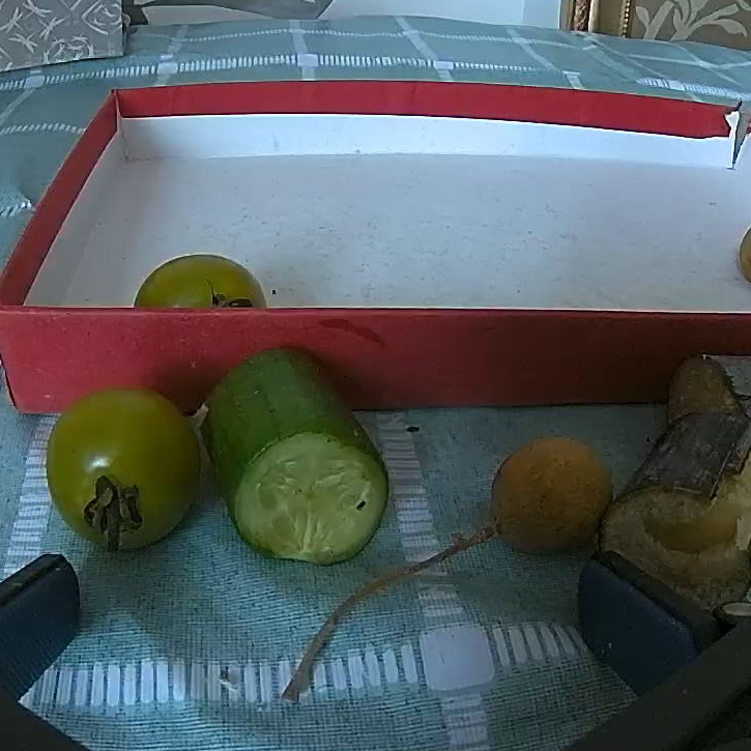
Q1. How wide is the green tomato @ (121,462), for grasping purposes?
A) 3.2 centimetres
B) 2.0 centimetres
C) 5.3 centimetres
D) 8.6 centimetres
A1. A) 3.2 centimetres

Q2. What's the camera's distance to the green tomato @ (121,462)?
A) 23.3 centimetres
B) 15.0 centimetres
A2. B) 15.0 centimetres

